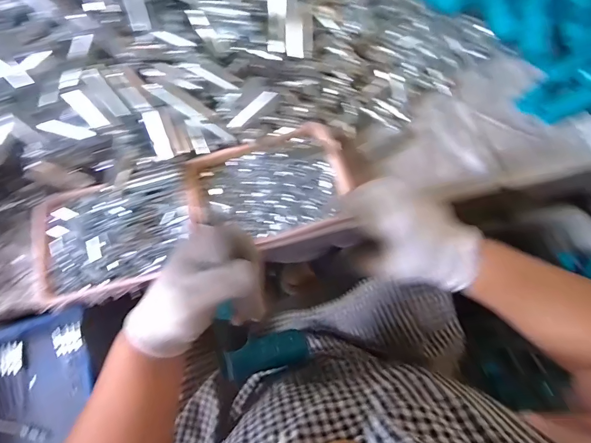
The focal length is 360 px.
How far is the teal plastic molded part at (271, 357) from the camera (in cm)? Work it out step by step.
Edge pixels: (224, 368), (307, 338)
True size ≈ 10.1 cm
Apparent size = √((307 − 224)² + (368 − 338)²) = 88 px
Distance from the camera = focal length × true size ÷ apparent size = 360 × 10.1 ÷ 88 = 41.3 cm
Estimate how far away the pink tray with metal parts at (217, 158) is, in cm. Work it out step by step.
Edge pixels: (184, 188), (357, 151)
True size ≈ 23.7 cm
Apparent size = √((357 − 184)² + (188 − 151)²) = 177 px
Distance from the camera = focal length × true size ÷ apparent size = 360 × 23.7 ÷ 177 = 48.2 cm
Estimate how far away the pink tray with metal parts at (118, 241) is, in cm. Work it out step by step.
Edge pixels: (32, 262), (186, 213)
True size ≈ 20.7 cm
Apparent size = √((186 − 32)² + (262 − 213)²) = 162 px
Distance from the camera = focal length × true size ÷ apparent size = 360 × 20.7 ÷ 162 = 46.0 cm
